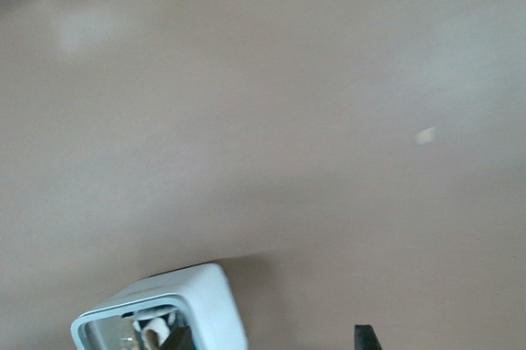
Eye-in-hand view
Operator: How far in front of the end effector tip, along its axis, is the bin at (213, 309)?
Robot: 25.2 cm
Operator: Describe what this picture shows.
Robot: A pale, rounded-edged container with some small items inside sits at the bottom left of a plain brownish surface, with dark gripper tips at the bottom edge and a small light speck on the right.
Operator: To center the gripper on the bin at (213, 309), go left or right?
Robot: left
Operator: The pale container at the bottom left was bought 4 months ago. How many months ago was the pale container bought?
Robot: The pale container was bought 4 months ago.
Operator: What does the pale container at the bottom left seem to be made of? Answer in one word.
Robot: Plastic
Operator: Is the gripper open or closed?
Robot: It is open.
